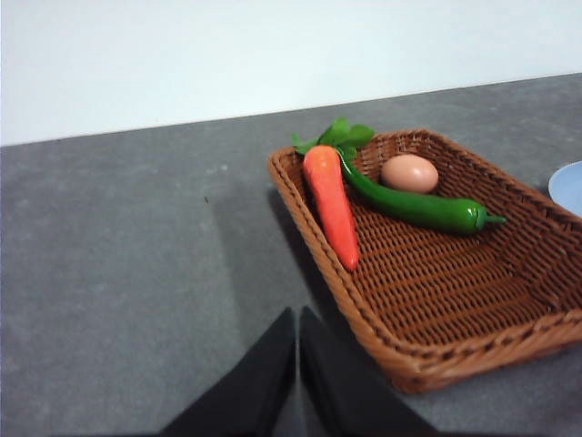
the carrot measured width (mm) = 30
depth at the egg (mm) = 421
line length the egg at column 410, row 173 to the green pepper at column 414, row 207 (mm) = 53
